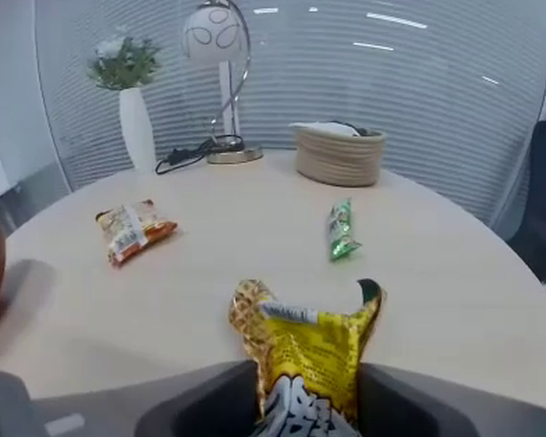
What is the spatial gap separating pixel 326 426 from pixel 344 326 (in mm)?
48

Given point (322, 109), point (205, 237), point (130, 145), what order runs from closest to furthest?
point (205, 237), point (130, 145), point (322, 109)

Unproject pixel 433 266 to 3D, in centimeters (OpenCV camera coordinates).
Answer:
(16.1, 4.3, 17.0)

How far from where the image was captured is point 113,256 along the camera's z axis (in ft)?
0.671

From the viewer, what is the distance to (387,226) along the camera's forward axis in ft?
0.784

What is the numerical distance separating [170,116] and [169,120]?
0.055 ft

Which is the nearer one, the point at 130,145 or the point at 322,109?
the point at 130,145

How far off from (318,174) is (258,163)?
7.57 inches

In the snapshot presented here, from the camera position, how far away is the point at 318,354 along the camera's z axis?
0.083 m

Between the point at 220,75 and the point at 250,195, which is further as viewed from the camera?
the point at 220,75

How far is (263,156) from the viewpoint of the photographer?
1.900 ft

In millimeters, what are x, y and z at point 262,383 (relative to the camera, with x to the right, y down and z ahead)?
(-8, 79, 83)

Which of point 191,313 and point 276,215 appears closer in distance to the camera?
point 191,313

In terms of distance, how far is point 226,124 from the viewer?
70.8cm

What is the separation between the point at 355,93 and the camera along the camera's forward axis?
574 mm

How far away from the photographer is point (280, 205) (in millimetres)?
298

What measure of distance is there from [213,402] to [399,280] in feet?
0.555

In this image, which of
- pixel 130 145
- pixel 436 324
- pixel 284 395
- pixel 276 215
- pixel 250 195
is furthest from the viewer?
pixel 130 145

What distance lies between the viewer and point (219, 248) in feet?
0.711

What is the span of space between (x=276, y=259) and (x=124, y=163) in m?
1.004

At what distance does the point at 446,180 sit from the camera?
59.6 cm

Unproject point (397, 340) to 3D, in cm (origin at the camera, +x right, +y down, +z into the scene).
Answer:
(8.3, 8.0, 11.0)

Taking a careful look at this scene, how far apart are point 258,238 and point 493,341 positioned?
0.786ft
